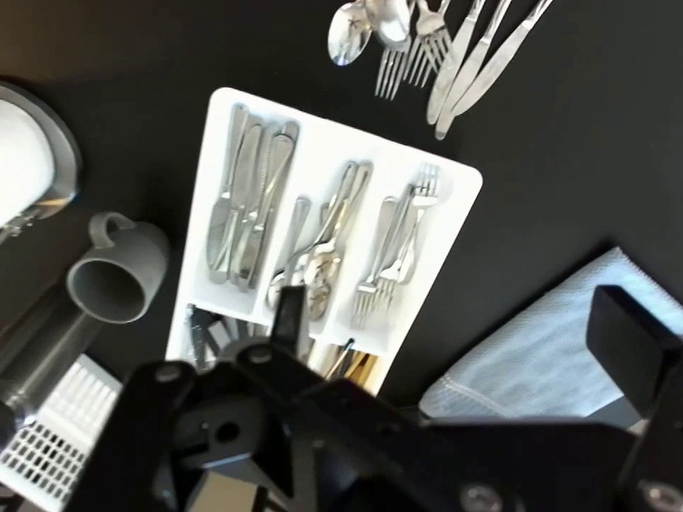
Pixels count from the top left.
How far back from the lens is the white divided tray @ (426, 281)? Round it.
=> Close to 62 cm.
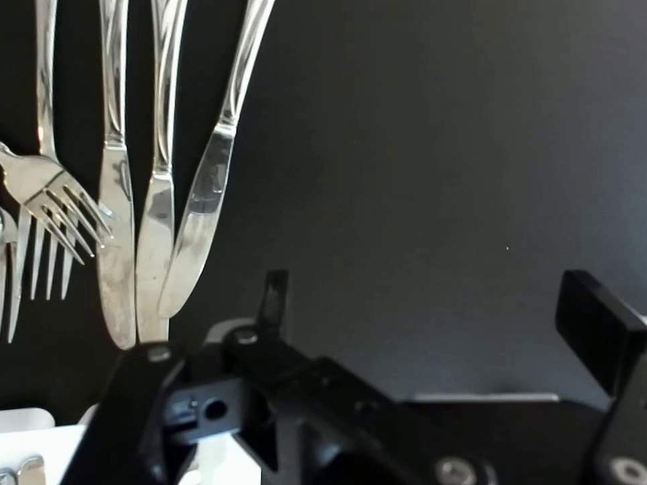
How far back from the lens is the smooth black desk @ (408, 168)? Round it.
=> Close to 29 cm.
